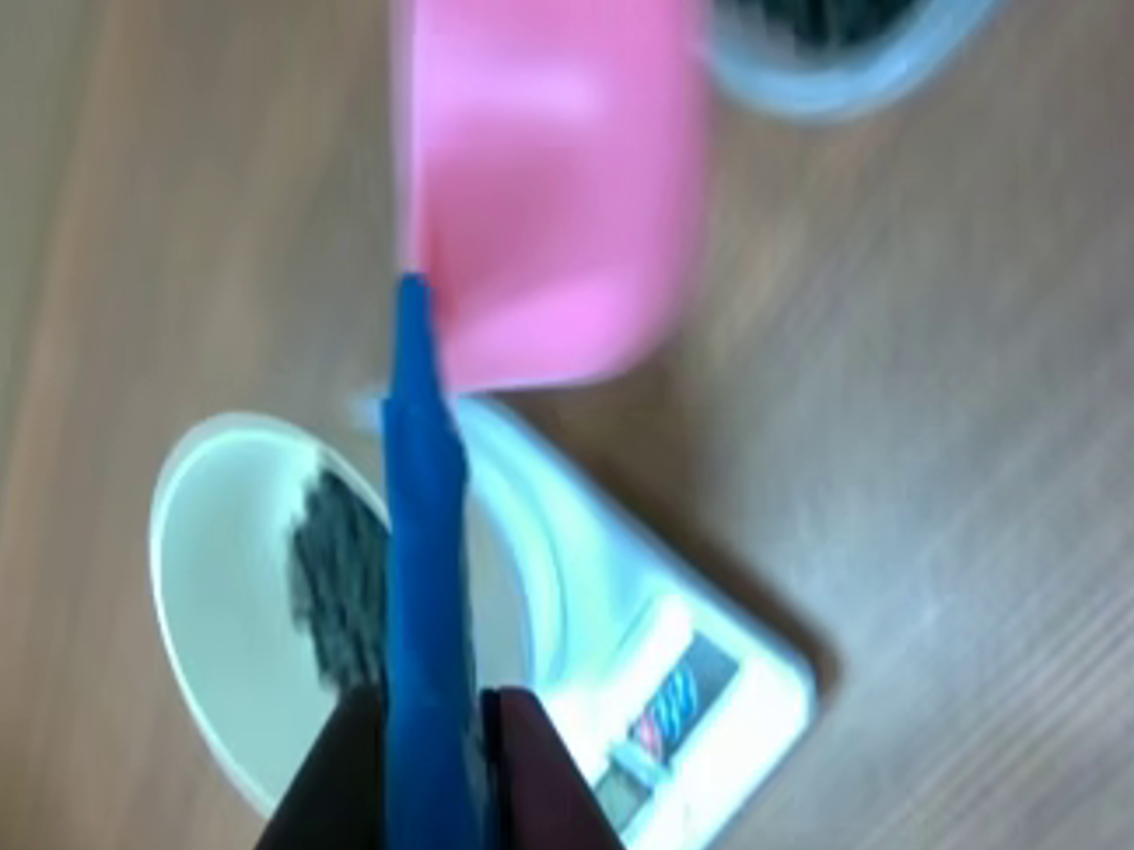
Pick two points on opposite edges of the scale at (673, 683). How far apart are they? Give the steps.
True size ≈ 16.6 cm
Edges: (508, 410), (744, 803)
Size in pixels = √((744 − 508)² + (803 − 410)²) = 458 px
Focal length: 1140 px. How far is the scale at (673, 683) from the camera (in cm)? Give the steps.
Distance = focal length × true size ÷ size in pixels = 1140 × 16.6 ÷ 458 = 41.3 cm
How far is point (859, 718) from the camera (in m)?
0.39
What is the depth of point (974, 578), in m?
0.35
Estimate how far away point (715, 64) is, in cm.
29.9
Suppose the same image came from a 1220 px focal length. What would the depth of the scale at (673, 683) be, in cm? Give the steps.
Distance = focal length × true size ÷ size in pixels = 1220 × 16.6 ÷ 458 = 44.2 cm
